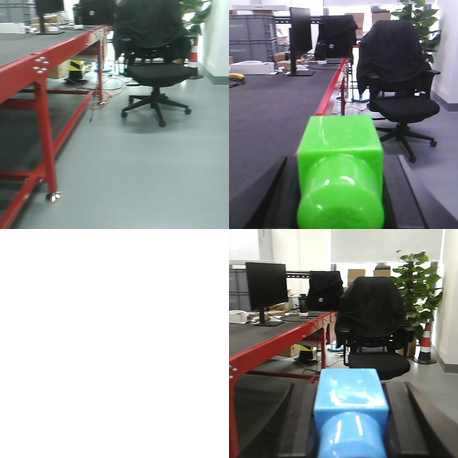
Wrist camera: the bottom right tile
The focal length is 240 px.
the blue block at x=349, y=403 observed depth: 0.09 m
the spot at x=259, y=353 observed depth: 1.28 m
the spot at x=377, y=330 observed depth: 2.11 m
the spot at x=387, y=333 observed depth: 2.09 m
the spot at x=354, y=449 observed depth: 0.08 m
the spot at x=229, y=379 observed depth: 1.04 m
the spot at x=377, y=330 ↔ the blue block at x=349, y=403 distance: 2.04 m
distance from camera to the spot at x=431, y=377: 2.59 m
